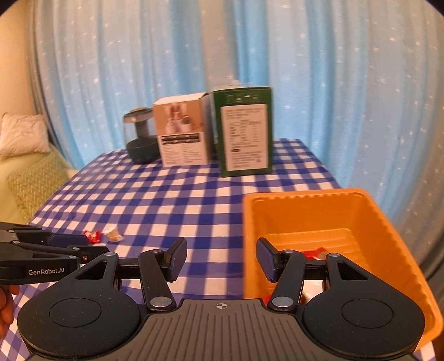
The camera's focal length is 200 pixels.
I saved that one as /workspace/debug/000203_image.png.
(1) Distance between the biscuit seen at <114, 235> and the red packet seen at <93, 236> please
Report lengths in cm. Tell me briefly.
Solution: It's about 4.7 centimeters.
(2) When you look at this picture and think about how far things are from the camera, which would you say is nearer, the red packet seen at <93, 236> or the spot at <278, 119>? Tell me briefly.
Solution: The nearer one is the red packet seen at <93, 236>.
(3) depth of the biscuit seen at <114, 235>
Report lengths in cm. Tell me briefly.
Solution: Roughly 33.9 centimeters from the viewpoint.
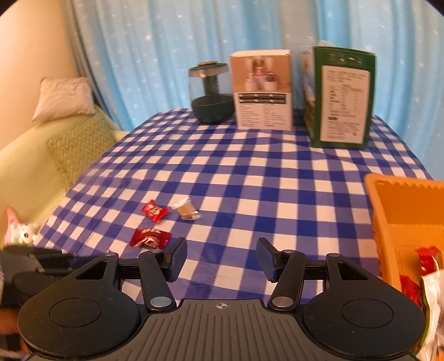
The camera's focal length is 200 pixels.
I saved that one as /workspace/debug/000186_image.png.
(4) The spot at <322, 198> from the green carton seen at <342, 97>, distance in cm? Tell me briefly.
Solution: Looks like 19.5 centimeters.
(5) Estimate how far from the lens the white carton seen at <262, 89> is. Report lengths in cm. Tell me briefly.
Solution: Roughly 41.4 centimeters from the viewpoint.
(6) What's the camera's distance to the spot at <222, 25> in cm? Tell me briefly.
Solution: The camera is 57.0 centimeters from the spot at <222, 25>.
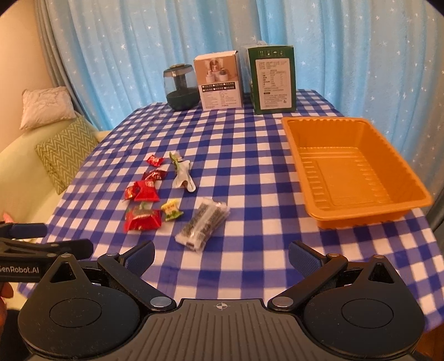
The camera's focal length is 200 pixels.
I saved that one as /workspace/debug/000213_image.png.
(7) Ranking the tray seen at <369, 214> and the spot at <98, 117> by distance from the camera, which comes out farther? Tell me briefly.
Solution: The spot at <98, 117> is the farther one.
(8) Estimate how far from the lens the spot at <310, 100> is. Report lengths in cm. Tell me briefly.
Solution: Maybe 62.5 centimeters.
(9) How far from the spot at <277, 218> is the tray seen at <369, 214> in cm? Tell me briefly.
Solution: ~13.9 centimeters
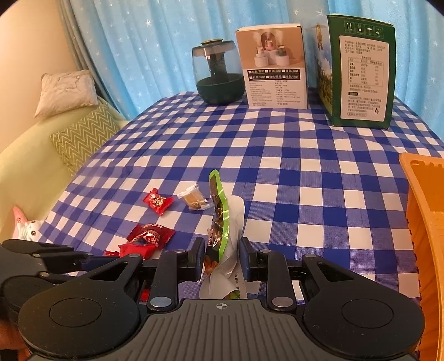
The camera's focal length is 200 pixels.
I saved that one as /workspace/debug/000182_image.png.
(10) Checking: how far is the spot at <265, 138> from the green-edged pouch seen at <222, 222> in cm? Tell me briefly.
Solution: About 23.4 centimeters, straight-line.
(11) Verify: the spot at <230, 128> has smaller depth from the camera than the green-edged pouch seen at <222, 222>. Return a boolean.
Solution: false
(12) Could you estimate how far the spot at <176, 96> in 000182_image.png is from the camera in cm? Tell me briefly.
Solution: Estimated at 64.2 centimeters.
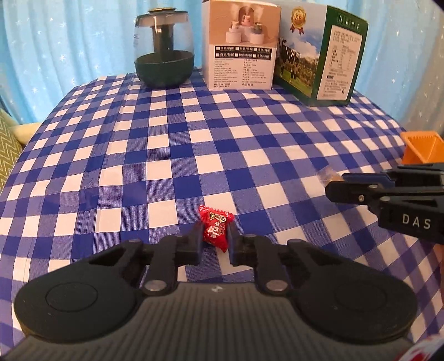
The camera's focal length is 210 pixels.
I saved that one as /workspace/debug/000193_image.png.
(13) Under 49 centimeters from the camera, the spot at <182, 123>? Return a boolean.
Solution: true
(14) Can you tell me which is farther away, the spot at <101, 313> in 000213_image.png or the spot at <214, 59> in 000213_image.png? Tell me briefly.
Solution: The spot at <214, 59> in 000213_image.png, by depth.
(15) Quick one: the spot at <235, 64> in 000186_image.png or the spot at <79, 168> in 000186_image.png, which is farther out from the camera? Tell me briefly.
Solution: It would be the spot at <79, 168> in 000186_image.png.
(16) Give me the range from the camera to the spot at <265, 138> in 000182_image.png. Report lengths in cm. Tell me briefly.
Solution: That's 33.2 centimeters.
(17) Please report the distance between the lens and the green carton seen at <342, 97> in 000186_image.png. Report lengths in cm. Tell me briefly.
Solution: I'd estimate 30.2 centimeters.
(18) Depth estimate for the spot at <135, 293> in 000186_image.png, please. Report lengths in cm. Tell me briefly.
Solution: About 21.2 centimeters from the camera.
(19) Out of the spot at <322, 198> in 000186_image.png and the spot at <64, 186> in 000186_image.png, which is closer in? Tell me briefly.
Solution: It's the spot at <322, 198> in 000186_image.png.
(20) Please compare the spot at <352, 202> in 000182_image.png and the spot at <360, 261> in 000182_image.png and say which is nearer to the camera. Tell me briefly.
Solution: The closer one is the spot at <360, 261> in 000182_image.png.
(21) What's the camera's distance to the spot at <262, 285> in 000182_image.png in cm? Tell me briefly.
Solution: Roughly 16.0 centimeters.
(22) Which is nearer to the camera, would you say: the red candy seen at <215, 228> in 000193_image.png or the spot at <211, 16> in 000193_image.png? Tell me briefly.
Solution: That would be the red candy seen at <215, 228> in 000193_image.png.
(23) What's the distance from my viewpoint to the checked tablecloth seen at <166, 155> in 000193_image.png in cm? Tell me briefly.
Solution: Estimated at 24.2 centimeters.
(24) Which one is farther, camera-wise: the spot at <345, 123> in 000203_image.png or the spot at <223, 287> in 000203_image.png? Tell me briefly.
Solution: The more distant is the spot at <345, 123> in 000203_image.png.
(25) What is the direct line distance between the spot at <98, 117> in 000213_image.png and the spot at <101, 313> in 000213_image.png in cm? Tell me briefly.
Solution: Looks like 163.1 centimeters.
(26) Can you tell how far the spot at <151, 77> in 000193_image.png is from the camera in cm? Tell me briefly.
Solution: The depth is 36.1 centimeters.
